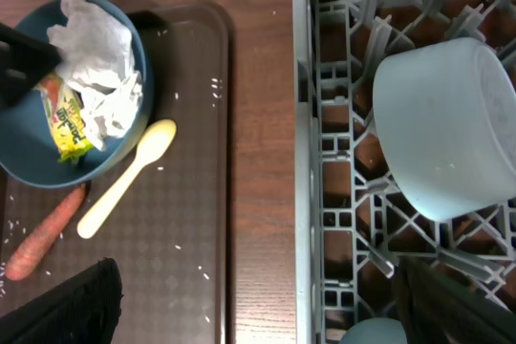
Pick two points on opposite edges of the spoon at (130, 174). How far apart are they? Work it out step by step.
Real size ~ 16.0 cm
Opposite edges: (84, 238), (170, 120)
Apparent size = sqrt((170 - 84)**2 + (238 - 120)**2) = 146 px
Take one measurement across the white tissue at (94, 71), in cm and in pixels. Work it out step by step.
Real size ~ 6.9 cm
Opposite edges: (64, 79), (134, 62)
Apparent size = sqrt((134 - 64)**2 + (79 - 62)**2) = 72 px
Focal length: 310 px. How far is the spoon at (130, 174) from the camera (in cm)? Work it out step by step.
Depth = focal length * real size / apparent size = 310 * 16.0 / 146 = 34.0 cm
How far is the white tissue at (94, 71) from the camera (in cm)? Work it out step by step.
Depth = focal length * real size / apparent size = 310 * 6.9 / 72 = 29.7 cm
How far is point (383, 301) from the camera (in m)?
0.260
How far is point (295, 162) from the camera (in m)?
0.201
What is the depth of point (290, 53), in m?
0.311
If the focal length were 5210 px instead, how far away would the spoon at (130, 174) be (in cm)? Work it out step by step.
Depth = focal length * real size / apparent size = 5210 * 16.0 / 146 = 571.0 cm
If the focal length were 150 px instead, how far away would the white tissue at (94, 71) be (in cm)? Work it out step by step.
Depth = focal length * real size / apparent size = 150 * 6.9 / 72 = 14.4 cm
